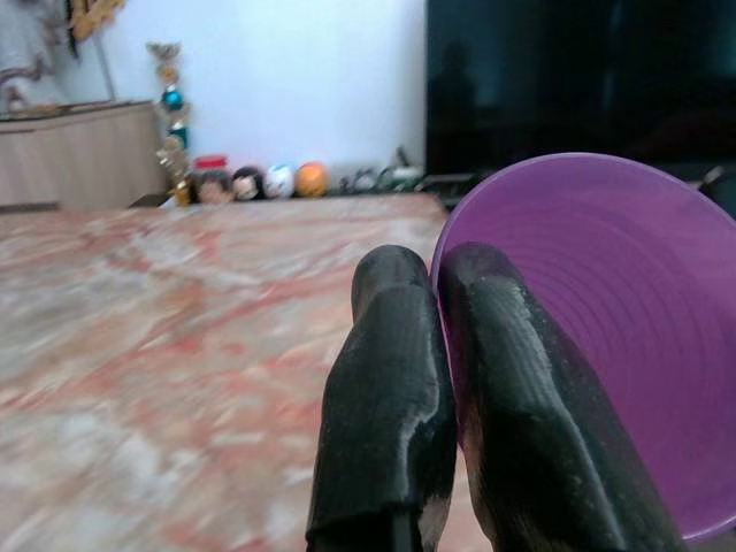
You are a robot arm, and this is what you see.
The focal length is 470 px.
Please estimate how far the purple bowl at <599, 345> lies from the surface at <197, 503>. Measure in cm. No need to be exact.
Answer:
26 centimetres
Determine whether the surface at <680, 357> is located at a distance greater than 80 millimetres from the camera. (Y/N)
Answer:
Y
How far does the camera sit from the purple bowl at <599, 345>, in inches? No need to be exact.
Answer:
5 inches
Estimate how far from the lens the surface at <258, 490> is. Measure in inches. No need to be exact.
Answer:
11 inches
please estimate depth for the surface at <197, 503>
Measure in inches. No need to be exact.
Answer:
11 inches
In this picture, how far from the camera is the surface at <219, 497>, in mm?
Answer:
287 millimetres
